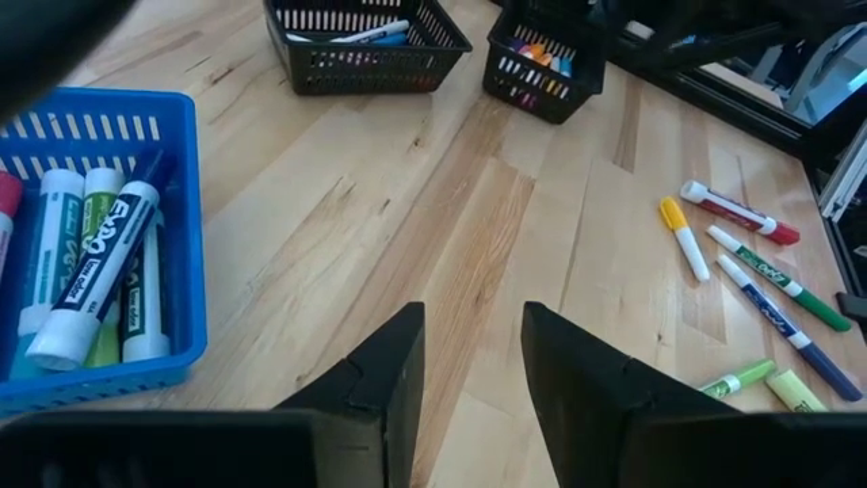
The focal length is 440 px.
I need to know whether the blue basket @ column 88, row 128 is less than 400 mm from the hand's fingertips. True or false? True
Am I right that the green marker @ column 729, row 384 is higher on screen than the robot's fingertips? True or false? False
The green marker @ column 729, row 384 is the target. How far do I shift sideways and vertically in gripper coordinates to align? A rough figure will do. Right: 18 cm; down: 13 cm
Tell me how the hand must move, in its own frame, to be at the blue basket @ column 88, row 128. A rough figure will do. Left: 19 cm; up: 4 cm; forward: 14 cm
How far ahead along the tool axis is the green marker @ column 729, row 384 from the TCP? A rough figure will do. ~14 cm
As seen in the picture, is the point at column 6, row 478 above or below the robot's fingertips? Below
